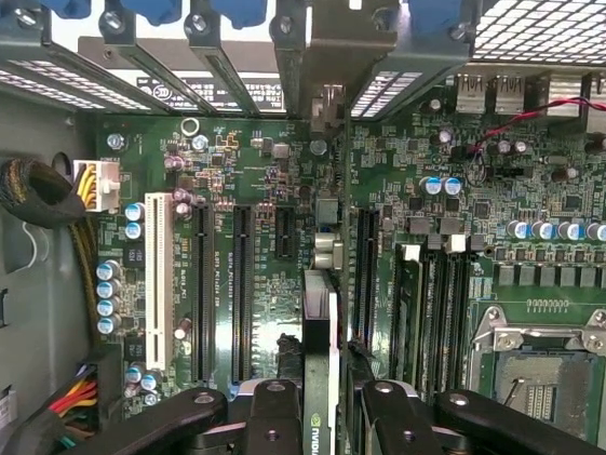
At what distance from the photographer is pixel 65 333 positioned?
0.655 ft

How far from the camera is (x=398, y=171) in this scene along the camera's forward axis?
0.692ft

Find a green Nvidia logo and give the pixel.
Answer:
(318,423)

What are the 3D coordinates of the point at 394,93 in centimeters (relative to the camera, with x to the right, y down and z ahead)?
(3.1, -4.6, 14.4)

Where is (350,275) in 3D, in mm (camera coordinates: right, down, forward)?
(24, 24, 214)

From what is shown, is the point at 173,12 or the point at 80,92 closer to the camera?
the point at 173,12

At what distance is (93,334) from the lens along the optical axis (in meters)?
0.217

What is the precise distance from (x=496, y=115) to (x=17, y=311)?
0.229m

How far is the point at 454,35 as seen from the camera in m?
0.099

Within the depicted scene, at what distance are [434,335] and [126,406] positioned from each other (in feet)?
0.534

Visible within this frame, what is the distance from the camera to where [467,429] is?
0.310 feet

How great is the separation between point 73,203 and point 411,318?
0.533ft

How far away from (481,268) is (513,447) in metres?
0.141

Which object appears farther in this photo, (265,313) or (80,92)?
(265,313)

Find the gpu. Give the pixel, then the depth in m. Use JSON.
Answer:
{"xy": [320, 367], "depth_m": 0.133}

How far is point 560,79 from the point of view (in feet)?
0.588

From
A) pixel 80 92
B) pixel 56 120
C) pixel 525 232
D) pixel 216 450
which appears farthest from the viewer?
pixel 525 232

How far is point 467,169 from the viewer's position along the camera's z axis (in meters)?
0.211

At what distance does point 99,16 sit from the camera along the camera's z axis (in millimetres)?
97
